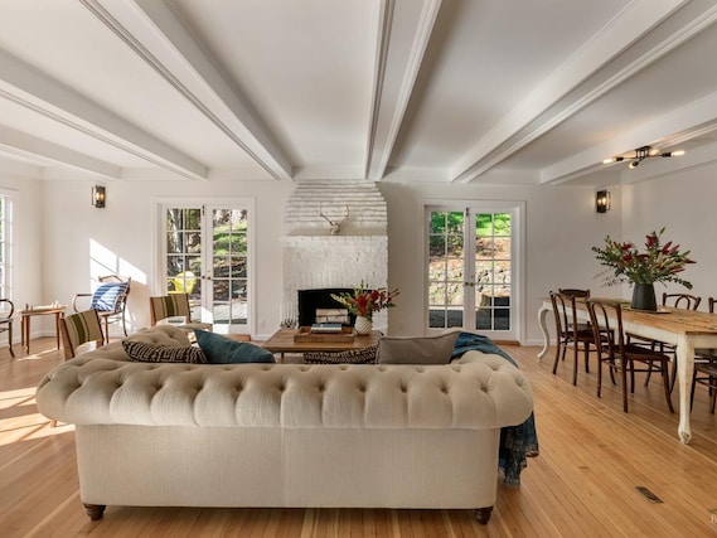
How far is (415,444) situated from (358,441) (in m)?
0.26

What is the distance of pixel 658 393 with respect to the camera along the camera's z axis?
370 cm

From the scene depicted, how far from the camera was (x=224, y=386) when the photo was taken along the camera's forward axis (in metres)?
1.71

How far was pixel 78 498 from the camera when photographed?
2046 millimetres

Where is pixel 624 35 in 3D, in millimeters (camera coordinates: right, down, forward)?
(1408, -1236, 2114)

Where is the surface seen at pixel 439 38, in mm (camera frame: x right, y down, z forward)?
(467, -1341, 2300)

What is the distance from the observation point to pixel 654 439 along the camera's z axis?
2.78 meters

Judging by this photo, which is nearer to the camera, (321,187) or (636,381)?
(636,381)

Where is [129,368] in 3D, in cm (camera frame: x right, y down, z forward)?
(-107, 46, 181)

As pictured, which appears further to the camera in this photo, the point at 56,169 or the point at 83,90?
the point at 56,169

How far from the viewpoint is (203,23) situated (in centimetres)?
216

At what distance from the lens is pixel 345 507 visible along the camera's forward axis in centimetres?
181

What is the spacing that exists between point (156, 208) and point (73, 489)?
14.6 ft

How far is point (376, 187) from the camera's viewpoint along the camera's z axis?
5611 millimetres

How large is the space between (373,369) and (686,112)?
3.65 meters

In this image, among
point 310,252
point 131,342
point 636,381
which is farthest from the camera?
point 310,252

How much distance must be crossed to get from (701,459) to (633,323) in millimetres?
1027

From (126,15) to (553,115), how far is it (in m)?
2.92

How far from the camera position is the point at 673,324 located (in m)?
2.90

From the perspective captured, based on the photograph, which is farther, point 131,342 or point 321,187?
point 321,187

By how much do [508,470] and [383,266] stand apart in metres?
3.56

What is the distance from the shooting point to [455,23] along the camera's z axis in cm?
216

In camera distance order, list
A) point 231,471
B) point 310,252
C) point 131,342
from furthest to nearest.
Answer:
point 310,252
point 131,342
point 231,471
